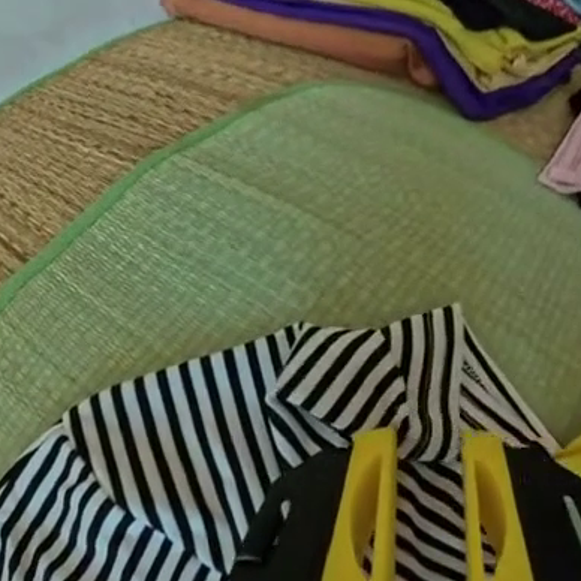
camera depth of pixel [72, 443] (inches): 7.3
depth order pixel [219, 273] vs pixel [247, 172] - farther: pixel [247, 172]
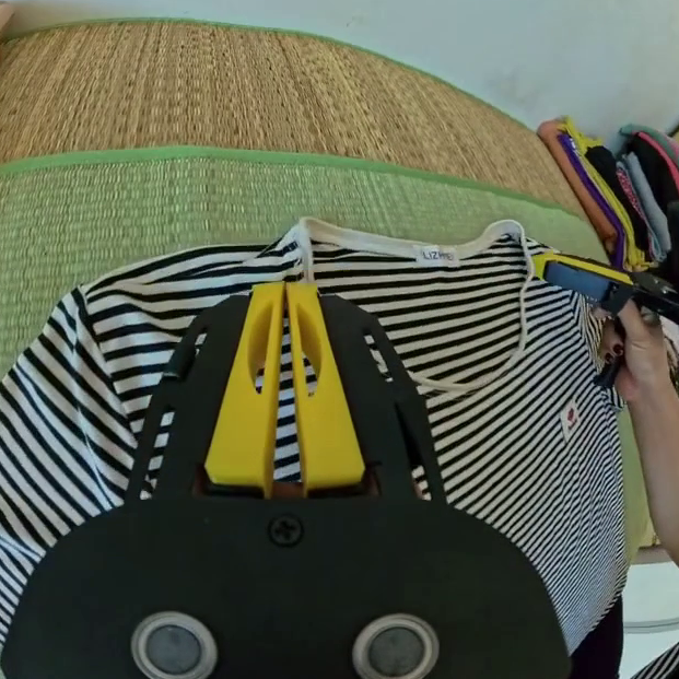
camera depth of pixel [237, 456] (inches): 2.6
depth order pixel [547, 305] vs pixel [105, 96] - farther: pixel [547, 305]
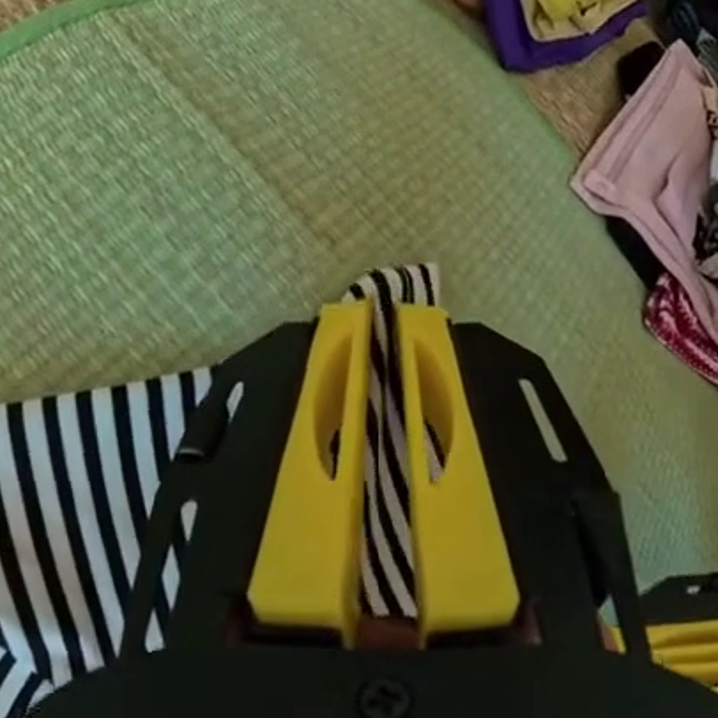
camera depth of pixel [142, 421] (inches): 6.1
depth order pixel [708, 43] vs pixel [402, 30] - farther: pixel [708, 43]
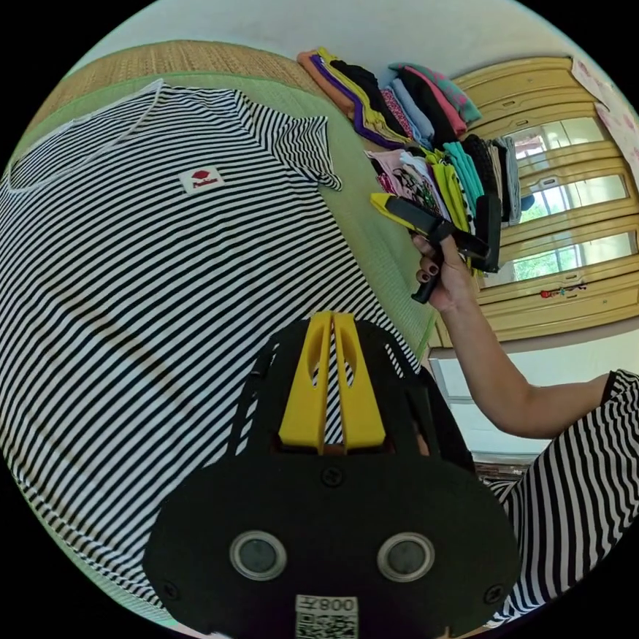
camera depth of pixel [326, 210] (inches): 12.2
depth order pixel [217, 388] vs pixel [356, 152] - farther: pixel [356, 152]
